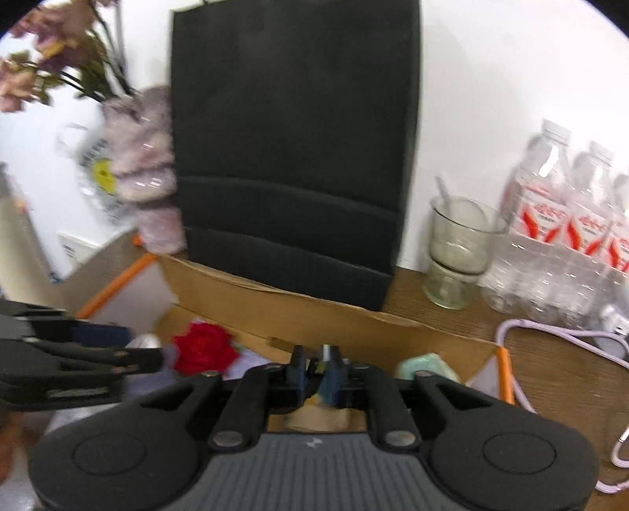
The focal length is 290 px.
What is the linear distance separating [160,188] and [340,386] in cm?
34.0

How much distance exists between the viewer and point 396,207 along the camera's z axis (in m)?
0.21

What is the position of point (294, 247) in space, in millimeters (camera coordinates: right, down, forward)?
(-21, -36, 285)

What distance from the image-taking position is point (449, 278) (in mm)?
286

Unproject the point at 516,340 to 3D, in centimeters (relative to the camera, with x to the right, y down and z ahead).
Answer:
(22.2, 6.3, 26.4)

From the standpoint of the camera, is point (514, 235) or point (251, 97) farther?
point (514, 235)

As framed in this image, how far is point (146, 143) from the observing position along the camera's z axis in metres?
0.28

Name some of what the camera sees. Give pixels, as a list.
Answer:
- glass (456, 251)

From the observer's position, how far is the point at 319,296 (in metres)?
0.30

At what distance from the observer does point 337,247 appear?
26.2cm

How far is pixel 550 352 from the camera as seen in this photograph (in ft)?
0.81

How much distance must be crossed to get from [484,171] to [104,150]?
547mm

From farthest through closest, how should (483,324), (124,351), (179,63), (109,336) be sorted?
(483,324) > (179,63) > (109,336) > (124,351)

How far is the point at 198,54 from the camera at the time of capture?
19.9 centimetres

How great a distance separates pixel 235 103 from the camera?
0.719 feet

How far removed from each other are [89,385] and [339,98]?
239mm

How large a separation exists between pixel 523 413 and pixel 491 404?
1.0 centimetres

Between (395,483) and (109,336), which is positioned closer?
(395,483)
